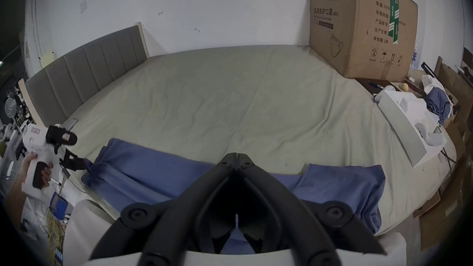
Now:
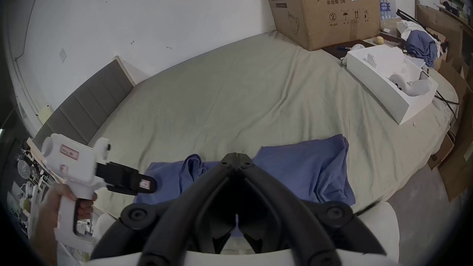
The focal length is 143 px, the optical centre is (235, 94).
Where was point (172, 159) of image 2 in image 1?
[196, 155]
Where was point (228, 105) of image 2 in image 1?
[267, 109]
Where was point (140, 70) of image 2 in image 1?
[158, 43]
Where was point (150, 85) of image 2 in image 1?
[168, 62]
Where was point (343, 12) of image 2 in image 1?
[383, 51]
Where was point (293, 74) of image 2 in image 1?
[332, 96]
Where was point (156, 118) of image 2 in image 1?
[175, 100]
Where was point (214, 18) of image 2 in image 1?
[253, 15]
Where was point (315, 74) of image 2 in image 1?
[352, 102]
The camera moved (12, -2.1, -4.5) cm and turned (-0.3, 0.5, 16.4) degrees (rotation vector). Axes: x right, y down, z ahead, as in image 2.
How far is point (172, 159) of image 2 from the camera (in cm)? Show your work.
Match in image 1: (196, 155)
Lens distortion: too large to triangulate
Depth by eye ≈ 33.6 cm
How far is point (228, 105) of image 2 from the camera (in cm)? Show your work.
Match in image 1: (267, 109)
Lens distortion: small
Without the rotation = (267, 109) rotated by (0.3, -0.5, -16.4) degrees = (269, 99)
Disparity in x = 269 - 228 = 41 px
Pixels from centre = 269 - 235 = 34 px
Depth = (focal length * move right - pixels from centre * move ahead) / disparity = (143 * 12 - 34 * (-4.5)) / 41 = (1716 - (-153)) / 41 = 1869 / 41 = 45.6 cm
